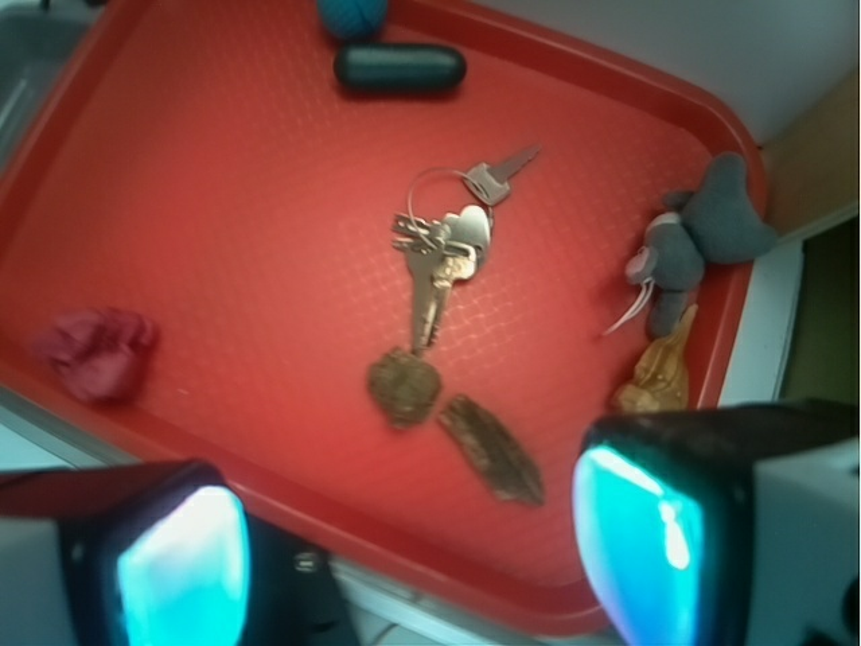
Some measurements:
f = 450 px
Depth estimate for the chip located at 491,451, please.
21 cm, roughly.

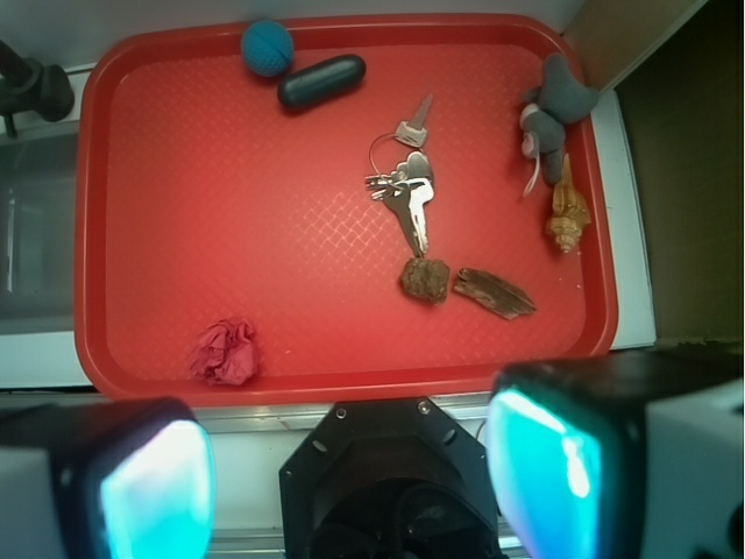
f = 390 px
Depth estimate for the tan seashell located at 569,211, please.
28 cm, roughly.

